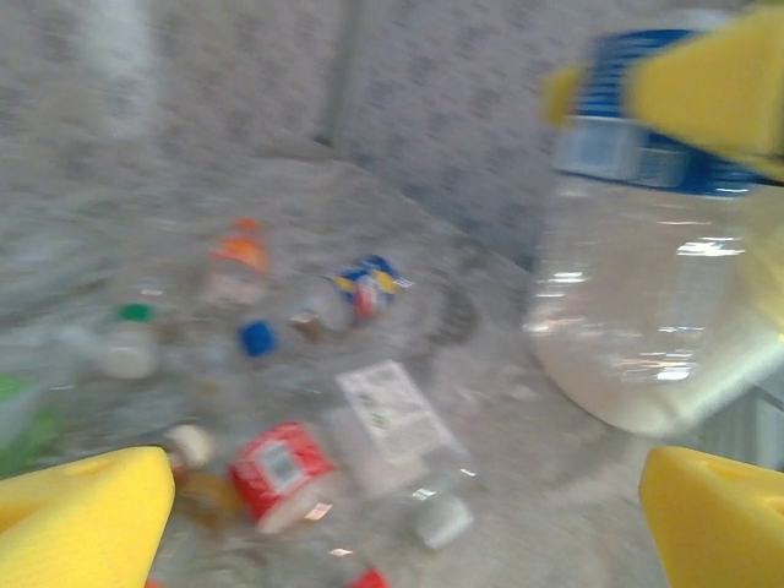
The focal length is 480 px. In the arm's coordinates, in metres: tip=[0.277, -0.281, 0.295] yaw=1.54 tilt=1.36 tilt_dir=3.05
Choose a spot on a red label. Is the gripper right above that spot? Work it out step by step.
Red label: pixel (279, 466)
Going straight down, the gripper lands: below the picture
Error right in the picture ≈ -0.022 m
Error up in the picture ≈ 0.125 m
Picture right, in the arm's axes = (cos(yaw), sin(yaw)) = (cos(1.54), sin(1.54)) = (0.031, 1.000)
Picture up, in the arm's axes = (-sin(yaw), cos(yaw)) = (-1.000, 0.031)
Move = error right × picture right + error up × picture up = -0.022 × (0.031, 1.000) + 0.125 × (-1.000, 0.031) = (-0.126, -0.018) m
Target = tip + move = (0.277, -0.281) + (-0.126, -0.018) = (0.151, -0.299) m
Length of the move = √((-0.126)² + (-0.018)²) = 0.127 m
Lined up (within 0.02 m)? 0.127 ≥ 0.02, so no
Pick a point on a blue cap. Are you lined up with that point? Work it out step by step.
Blue cap: pixel (255, 337)
Going straight down, the gripper lands: below the picture
Error right in the picture ≈ -0.066 m
Error up in the picture ≈ 0.248 m
Picture right, in the arm's axes = (cos(yaw), sin(yaw)) = (cos(1.54), sin(1.54)) = (0.031, 1.000)
Picture up, in the arm's axes = (-sin(yaw), cos(yaw)) = (-1.000, 0.031)
Move = error right × picture right + error up × picture up = -0.066 × (0.031, 1.000) + 0.248 × (-1.000, 0.031) = (-0.250, -0.058) m
Target = tip + move = (0.277, -0.281) + (-0.250, -0.058) = (0.027, -0.339) m
Length of the move = √((-0.250)² + (-0.058)²) = 0.257 m
Lined up (within 0.02 m)? 0.257 ≥ 0.02, so no
